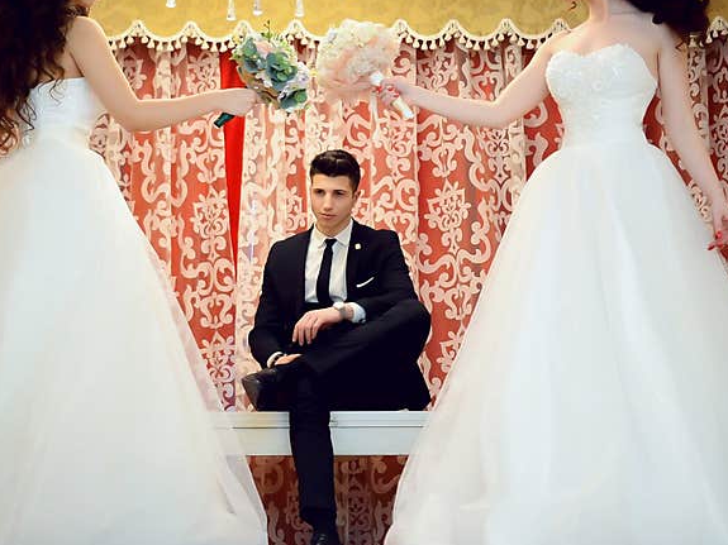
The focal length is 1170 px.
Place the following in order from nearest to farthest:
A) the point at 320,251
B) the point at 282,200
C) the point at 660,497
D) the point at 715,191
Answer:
the point at 660,497 < the point at 715,191 < the point at 320,251 < the point at 282,200

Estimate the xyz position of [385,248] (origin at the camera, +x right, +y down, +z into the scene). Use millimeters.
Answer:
(89, -100, 4864)

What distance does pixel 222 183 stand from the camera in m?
5.89

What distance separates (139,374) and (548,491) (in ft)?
3.59

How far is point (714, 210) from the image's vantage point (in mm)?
3499

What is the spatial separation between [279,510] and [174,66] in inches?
91.4

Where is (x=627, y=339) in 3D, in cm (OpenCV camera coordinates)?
(71, 18, 317)

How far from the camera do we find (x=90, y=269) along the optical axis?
3.12m

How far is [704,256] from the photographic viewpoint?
339 cm

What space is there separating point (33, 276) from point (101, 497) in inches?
24.9

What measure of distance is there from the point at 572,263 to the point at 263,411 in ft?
5.63

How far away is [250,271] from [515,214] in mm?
2439

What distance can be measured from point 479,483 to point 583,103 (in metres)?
1.23

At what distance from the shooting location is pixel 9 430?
112 inches

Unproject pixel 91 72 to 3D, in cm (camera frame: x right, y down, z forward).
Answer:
(-79, -58, 336)

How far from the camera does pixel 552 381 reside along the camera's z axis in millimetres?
3156

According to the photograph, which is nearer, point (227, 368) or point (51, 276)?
point (51, 276)

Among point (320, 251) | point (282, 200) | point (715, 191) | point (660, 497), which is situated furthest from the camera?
point (282, 200)

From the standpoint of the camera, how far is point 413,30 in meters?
6.01

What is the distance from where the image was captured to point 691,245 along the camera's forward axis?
3.38m

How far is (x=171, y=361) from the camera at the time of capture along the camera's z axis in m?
3.15

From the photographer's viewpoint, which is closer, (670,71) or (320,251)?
(670,71)

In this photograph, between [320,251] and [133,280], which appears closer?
[133,280]
